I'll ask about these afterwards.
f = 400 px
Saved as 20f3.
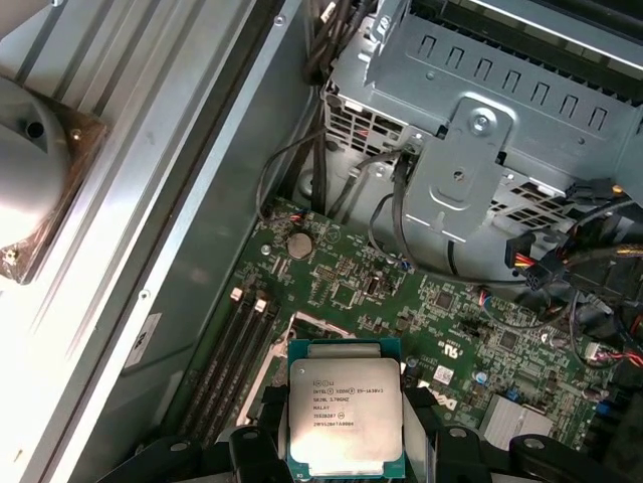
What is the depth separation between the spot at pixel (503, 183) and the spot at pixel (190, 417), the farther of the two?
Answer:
approximately 4.8 centimetres
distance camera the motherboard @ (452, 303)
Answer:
approximately 31.5 centimetres
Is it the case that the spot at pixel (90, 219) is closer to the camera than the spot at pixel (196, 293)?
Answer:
no
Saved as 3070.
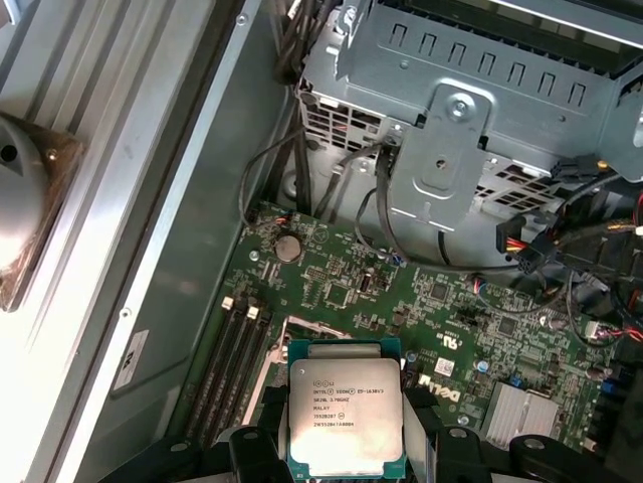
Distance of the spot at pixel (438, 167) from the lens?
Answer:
approximately 23.6 centimetres
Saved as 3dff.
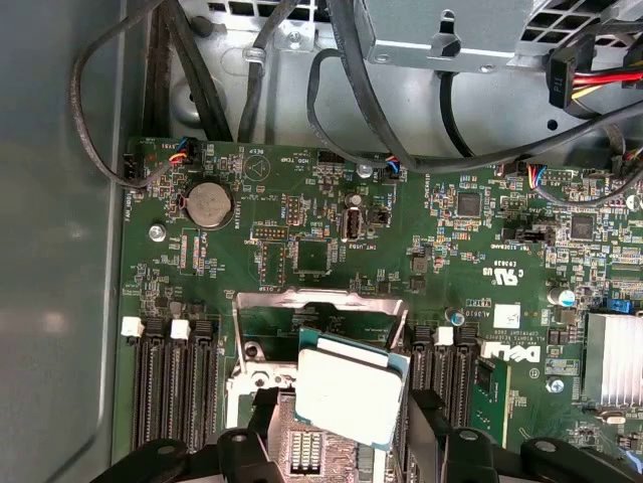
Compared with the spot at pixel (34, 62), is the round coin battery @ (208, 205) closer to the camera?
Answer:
no
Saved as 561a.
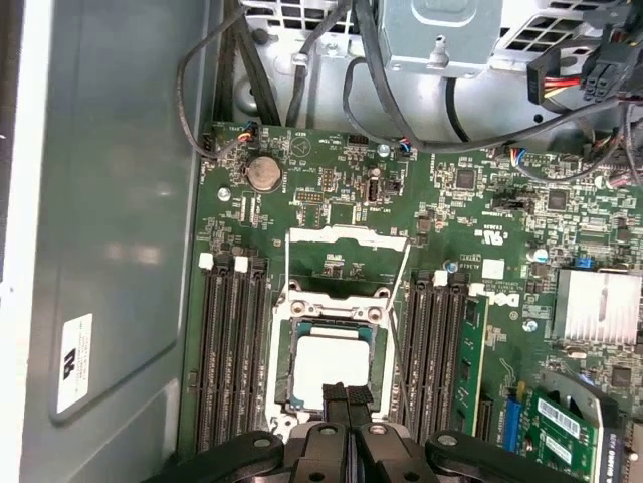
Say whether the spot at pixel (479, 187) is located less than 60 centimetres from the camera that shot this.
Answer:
yes
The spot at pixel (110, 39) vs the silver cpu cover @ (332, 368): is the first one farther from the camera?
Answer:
no
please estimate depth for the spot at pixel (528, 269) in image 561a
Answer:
approximately 24.4 centimetres
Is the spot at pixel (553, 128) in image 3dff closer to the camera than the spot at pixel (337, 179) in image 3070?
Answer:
yes
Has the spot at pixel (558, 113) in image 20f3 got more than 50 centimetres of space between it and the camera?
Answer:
no
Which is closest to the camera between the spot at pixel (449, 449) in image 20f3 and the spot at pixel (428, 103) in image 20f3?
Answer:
the spot at pixel (449, 449) in image 20f3
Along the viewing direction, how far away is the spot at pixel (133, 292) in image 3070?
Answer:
approximately 16.7 centimetres
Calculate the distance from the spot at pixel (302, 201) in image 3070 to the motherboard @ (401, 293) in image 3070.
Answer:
approximately 10.8 centimetres
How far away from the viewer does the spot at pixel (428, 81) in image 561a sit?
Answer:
approximately 25.4 centimetres
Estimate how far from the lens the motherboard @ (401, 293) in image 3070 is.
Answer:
approximately 31.1 centimetres
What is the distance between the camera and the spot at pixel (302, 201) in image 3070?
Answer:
approximately 32.9 centimetres
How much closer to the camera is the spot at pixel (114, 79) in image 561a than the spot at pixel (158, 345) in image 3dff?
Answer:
3.1 centimetres
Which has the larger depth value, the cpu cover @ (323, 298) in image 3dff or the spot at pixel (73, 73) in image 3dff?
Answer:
the cpu cover @ (323, 298) in image 3dff
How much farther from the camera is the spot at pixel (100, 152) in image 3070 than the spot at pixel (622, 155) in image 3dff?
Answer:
14.7 centimetres
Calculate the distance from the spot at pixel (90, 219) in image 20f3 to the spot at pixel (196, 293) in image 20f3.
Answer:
approximately 15.1 centimetres
